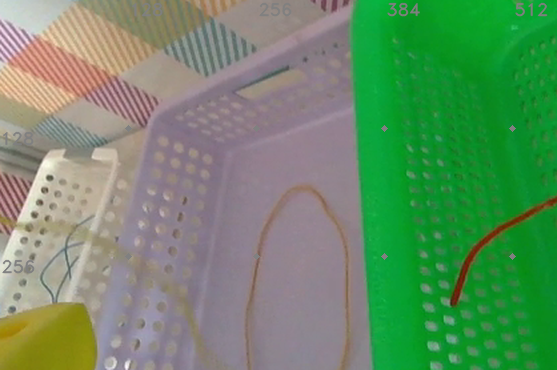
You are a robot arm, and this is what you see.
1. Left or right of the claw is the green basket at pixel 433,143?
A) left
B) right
B
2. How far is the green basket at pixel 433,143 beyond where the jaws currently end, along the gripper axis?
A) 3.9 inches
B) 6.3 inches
B
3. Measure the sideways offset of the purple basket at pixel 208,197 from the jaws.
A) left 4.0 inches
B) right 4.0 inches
A
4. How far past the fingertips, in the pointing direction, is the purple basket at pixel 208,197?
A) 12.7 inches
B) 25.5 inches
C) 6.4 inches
A
